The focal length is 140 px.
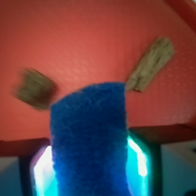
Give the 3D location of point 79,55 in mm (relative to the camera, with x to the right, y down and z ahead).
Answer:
(-19, -43, 135)

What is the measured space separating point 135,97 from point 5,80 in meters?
0.14

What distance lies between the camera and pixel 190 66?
0.469ft

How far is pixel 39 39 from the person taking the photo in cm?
13.2

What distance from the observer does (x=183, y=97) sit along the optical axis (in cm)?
14.4

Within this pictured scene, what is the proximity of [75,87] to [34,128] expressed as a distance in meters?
0.06

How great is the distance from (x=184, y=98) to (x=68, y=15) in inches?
5.84

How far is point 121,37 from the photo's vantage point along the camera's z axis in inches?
5.39

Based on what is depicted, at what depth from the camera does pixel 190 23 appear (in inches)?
5.47

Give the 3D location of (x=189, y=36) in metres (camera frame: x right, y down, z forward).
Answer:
(0.099, -0.066, 0.142)

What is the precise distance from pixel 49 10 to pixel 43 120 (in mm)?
113

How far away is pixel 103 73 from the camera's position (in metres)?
0.14

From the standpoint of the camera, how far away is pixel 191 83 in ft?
0.47

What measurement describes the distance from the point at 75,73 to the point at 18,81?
59 mm

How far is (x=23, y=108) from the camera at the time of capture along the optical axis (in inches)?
5.23

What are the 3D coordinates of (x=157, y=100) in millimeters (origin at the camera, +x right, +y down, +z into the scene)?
(62, 3, 142)

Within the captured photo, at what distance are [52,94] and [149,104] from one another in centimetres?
9.9

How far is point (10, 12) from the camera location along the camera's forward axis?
128 millimetres
